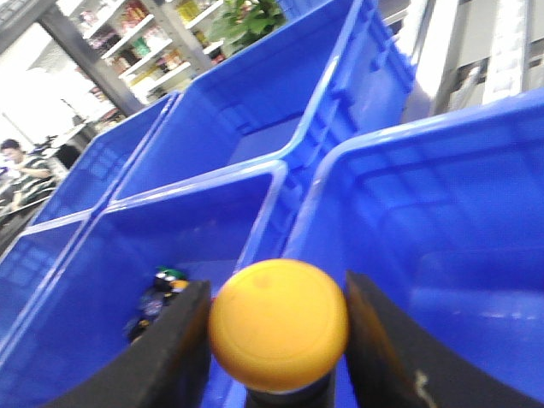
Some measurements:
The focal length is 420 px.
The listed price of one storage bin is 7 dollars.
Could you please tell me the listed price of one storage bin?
The listed price of one storage bin is 7 dollars.
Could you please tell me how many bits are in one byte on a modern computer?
Eight bits.
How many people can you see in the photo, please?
There is one person visible in the photo.
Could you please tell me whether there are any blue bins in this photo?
Yes, there are.
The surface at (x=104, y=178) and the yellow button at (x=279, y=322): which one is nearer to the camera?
the yellow button at (x=279, y=322)
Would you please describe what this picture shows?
A rounded orange object is in the foreground between dark gripper fingers, in front of several blue bins, with stocked shelves and a person in the background.
